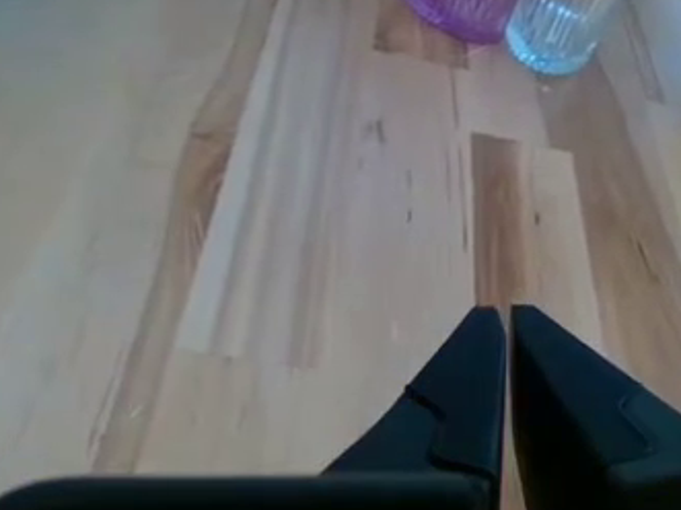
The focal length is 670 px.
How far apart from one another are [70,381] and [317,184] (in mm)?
99

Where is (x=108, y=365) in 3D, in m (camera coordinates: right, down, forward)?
(-0.060, 0.029, 0.189)

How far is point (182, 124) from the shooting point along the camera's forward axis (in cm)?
24.5

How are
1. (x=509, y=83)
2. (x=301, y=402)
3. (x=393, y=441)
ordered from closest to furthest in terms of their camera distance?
(x=393, y=441), (x=301, y=402), (x=509, y=83)

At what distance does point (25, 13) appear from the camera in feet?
0.875

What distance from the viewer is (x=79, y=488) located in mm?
38

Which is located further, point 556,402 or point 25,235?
point 25,235

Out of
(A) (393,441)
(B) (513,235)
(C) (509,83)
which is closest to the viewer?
(A) (393,441)

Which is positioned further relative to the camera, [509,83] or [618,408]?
[509,83]

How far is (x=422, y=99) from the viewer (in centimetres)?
27.4

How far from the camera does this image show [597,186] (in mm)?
259

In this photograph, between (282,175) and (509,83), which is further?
(509,83)

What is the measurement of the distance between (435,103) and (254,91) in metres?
0.073

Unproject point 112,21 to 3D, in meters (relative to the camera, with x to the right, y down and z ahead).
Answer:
(-0.088, -0.092, 0.272)

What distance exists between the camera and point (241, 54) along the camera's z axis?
272 mm

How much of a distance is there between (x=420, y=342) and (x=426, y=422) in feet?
0.459

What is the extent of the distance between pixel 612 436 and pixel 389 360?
14.0 cm

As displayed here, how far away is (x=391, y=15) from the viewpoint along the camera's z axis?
12.06 inches

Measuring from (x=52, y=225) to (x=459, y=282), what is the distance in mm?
126

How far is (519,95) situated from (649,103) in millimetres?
69

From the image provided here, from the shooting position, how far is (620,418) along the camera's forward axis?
0.065 meters

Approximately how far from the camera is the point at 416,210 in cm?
23.7

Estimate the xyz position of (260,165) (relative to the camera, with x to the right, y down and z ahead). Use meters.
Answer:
(-0.027, -0.032, 0.239)
